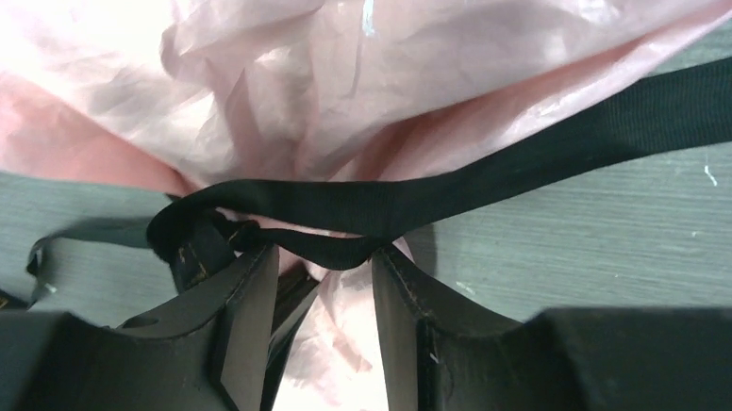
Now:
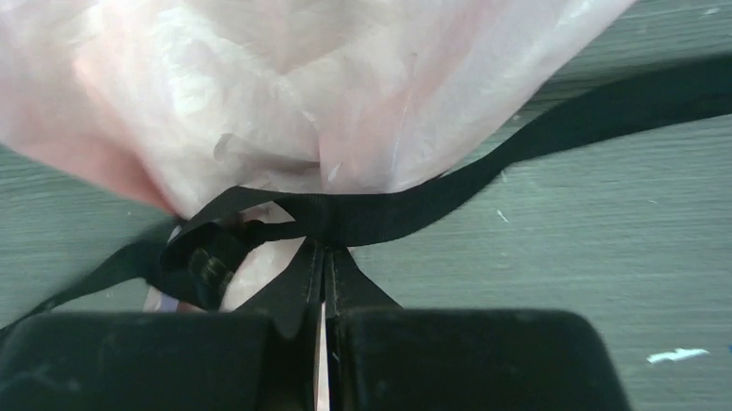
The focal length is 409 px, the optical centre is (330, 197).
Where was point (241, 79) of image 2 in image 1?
out of view
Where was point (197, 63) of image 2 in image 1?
out of view
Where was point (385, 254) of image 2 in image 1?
[496, 209]
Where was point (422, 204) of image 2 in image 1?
[570, 143]
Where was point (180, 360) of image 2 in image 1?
on the gripper
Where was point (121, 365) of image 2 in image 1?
on the gripper
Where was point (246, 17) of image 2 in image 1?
out of view
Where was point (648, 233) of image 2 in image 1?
out of view
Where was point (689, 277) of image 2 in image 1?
out of view
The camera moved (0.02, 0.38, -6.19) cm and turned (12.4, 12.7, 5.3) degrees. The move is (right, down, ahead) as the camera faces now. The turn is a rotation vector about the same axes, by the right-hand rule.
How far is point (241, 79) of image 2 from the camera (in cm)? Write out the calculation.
Match in image 1: out of view, so can't triangulate
Depth by eye ≈ 20.9 cm
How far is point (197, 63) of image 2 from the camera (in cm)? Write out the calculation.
Match in image 1: out of view, so can't triangulate
Depth by eye ≈ 20.6 cm
